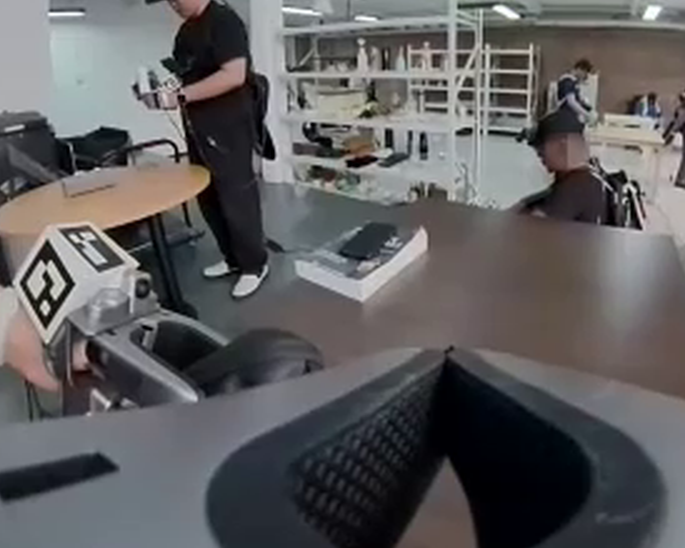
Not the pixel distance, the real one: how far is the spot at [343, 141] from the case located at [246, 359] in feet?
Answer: 12.3 ft
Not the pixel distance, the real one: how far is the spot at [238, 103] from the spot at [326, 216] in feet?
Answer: 5.3 ft
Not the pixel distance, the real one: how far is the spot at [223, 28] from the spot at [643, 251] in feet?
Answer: 6.3 ft
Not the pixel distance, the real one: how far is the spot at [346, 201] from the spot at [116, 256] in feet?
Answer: 11.0 ft
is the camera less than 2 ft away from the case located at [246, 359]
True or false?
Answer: true
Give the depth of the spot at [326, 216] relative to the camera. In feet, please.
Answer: 10.7 ft
